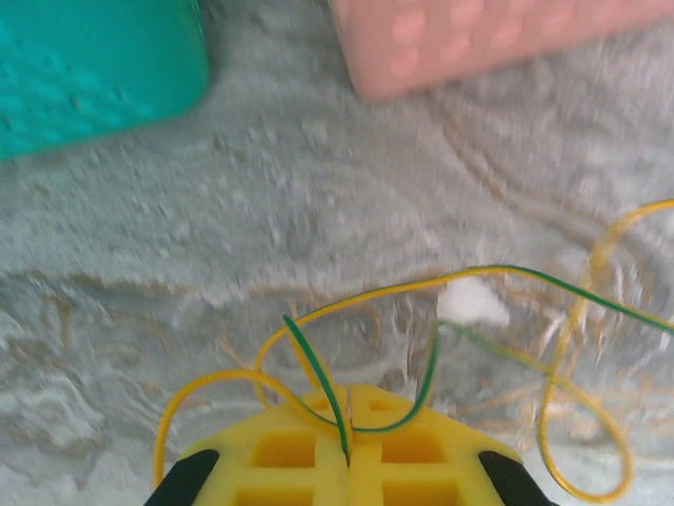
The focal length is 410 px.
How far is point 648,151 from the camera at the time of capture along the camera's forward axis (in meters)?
0.128

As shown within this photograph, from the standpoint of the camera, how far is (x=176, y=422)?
129 millimetres

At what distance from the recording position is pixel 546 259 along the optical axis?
0.126m

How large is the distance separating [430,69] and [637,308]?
0.094m

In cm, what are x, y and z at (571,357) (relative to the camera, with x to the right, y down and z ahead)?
(6.7, 3.1, 12.1)

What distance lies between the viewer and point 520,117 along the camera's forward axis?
134mm

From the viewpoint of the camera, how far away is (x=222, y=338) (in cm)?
13.2

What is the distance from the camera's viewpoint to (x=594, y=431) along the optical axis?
0.117 m

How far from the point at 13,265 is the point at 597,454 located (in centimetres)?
19.8

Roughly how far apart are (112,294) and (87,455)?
52 mm

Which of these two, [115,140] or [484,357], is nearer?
[484,357]

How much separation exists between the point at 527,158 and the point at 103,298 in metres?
0.147

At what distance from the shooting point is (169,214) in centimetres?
14.1

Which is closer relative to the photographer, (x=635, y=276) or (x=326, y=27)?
(x=635, y=276)

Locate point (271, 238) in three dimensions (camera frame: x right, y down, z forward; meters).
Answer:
(-0.023, -0.005, 0.136)

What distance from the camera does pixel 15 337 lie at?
139mm

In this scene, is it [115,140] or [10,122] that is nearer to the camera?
[10,122]
